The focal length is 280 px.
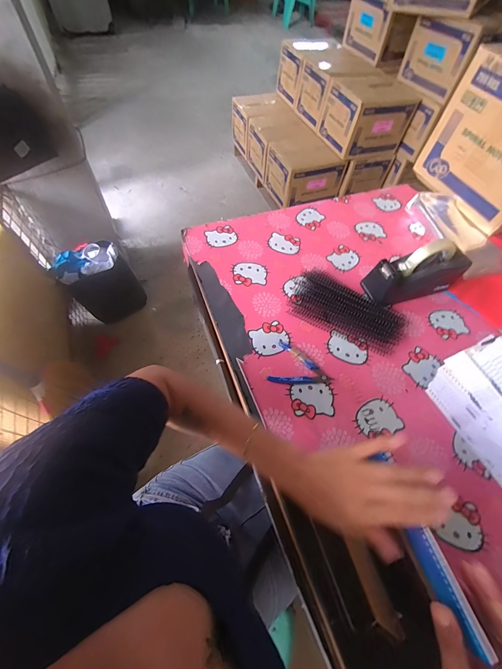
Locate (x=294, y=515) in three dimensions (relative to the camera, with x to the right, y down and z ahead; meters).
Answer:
(0.069, 0.285, 0.442)

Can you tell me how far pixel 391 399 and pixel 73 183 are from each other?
1454 mm

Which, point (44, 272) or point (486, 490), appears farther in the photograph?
point (44, 272)

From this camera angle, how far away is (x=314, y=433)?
48.7cm

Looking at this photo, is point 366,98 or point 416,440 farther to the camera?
point 366,98

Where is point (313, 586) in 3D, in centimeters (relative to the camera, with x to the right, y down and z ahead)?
(8.9, 36.2, 40.3)

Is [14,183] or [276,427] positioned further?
[14,183]

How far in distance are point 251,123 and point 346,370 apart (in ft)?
7.729

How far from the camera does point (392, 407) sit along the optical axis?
1.719 feet

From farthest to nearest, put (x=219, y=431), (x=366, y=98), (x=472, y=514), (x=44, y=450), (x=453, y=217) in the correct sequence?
(x=366, y=98) > (x=453, y=217) > (x=472, y=514) > (x=219, y=431) > (x=44, y=450)

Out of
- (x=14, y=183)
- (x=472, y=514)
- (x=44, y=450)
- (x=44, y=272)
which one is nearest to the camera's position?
(x=44, y=450)

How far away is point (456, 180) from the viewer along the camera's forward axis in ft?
2.718

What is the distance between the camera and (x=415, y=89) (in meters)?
1.754

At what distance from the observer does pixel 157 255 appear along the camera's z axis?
2.004 metres

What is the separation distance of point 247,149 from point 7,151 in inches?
71.53

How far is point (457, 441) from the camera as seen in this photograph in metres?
0.503

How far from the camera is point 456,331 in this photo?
2.031 feet

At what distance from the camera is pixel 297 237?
741 mm

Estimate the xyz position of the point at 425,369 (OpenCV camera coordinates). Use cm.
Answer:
(35.5, 7.0, 56.8)

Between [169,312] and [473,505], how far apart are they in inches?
60.66

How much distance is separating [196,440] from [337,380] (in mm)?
947

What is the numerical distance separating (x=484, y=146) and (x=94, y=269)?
150.9 centimetres

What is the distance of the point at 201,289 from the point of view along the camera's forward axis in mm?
635
